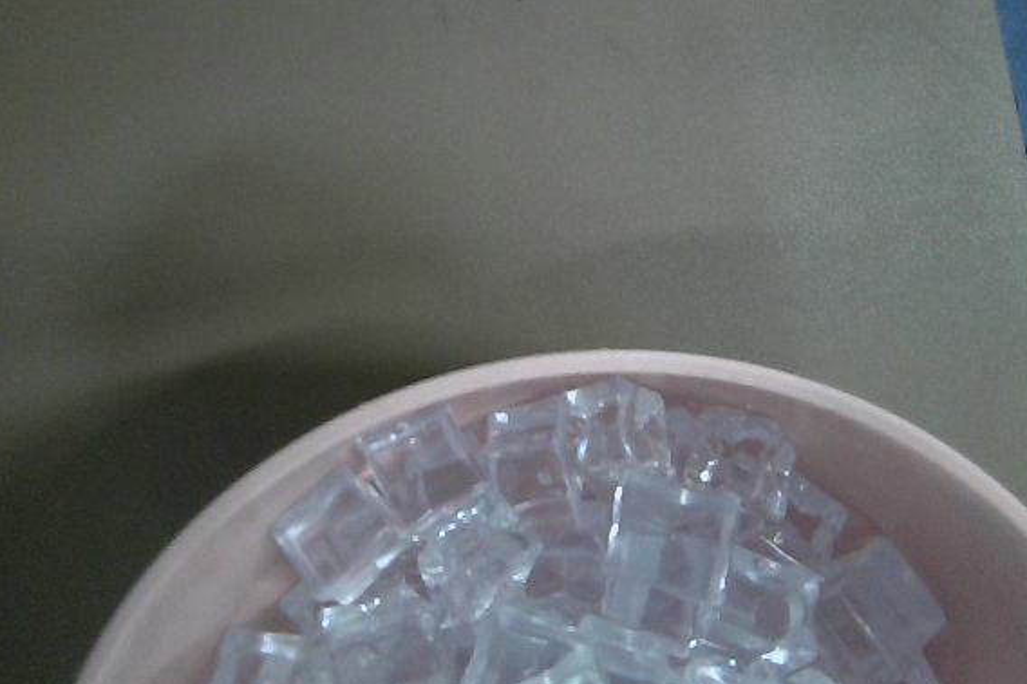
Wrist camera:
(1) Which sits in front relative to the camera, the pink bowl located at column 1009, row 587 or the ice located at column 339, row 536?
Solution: pink bowl
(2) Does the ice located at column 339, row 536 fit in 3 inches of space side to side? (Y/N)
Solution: Y.
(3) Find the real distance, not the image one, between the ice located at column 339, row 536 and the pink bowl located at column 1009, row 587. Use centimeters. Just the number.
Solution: 13.7
